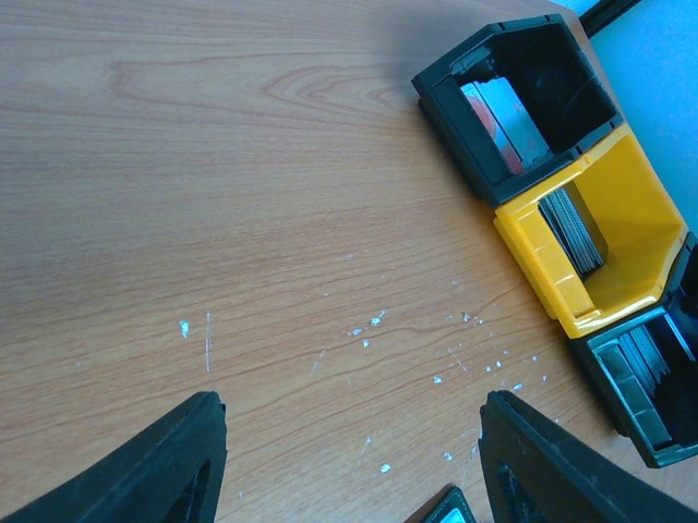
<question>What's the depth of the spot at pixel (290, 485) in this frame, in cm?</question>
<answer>21.1 cm</answer>
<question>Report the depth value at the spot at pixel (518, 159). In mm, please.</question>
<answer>389 mm</answer>
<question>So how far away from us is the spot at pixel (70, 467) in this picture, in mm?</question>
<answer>168 mm</answer>
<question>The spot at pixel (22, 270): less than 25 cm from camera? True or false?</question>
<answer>true</answer>
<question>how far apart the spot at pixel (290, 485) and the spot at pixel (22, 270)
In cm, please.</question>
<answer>15.7 cm</answer>
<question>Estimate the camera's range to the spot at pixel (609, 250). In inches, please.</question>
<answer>17.2 in</answer>
